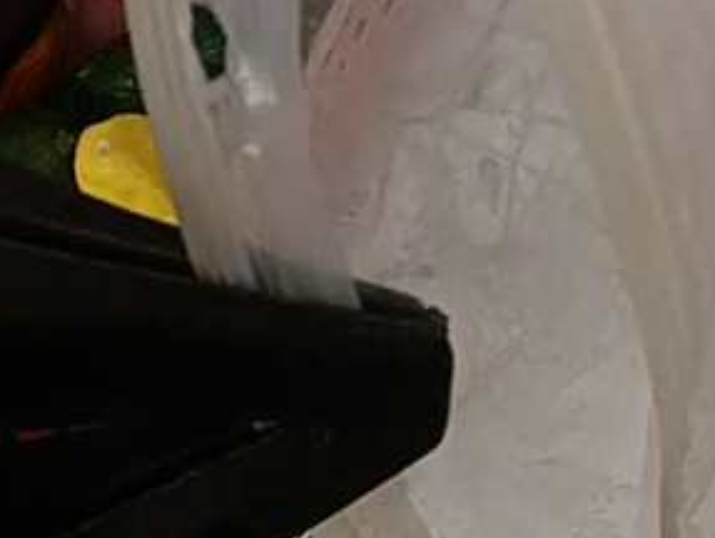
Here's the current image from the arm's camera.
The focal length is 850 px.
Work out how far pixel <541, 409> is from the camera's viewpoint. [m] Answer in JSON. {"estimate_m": 0.296}
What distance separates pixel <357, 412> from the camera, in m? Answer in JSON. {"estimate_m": 0.083}
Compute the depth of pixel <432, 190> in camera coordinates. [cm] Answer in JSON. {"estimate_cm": 31.2}
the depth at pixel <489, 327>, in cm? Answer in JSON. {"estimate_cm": 30.4}
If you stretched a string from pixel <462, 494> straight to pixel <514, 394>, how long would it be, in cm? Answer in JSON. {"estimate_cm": 4.2}
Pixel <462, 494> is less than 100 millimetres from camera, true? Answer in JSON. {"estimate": false}
